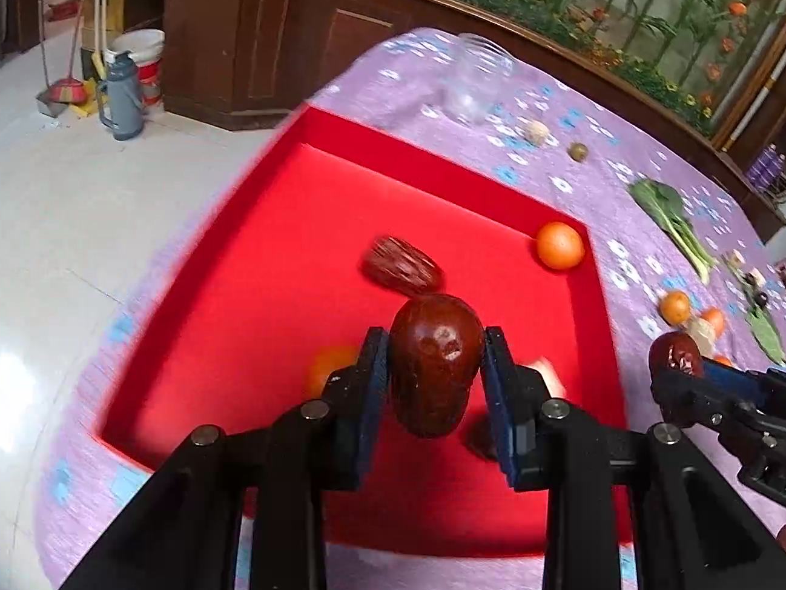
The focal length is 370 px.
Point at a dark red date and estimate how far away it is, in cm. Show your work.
Position in the image: (394, 265)
Endpoints: (368, 251), (441, 287)
Size in pixels = sqrt((441 - 368)^2 + (287 - 251)^2) = 81 px
Physical size ≈ 4.3 cm
Depth = focal length * physical size / size in pixels = 370 * 4.3 / 81 = 19.6 cm
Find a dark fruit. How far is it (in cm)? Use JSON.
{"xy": [435, 334], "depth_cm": 10.2}
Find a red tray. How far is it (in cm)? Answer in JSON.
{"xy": [270, 287], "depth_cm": 17.6}
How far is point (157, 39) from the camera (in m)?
1.101
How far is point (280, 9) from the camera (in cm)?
110.4
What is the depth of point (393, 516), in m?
0.126
